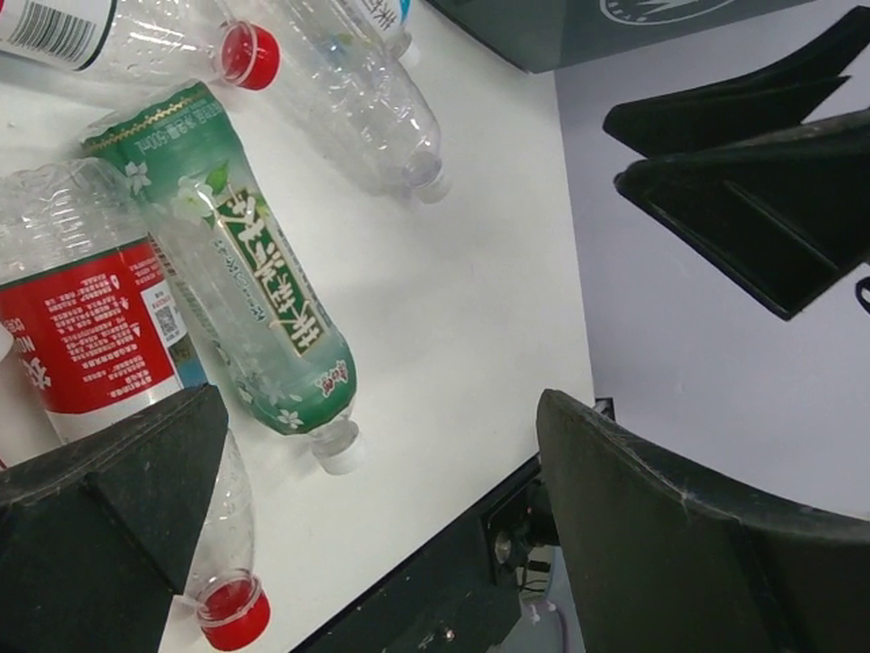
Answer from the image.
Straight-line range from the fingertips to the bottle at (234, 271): 14.9 cm.
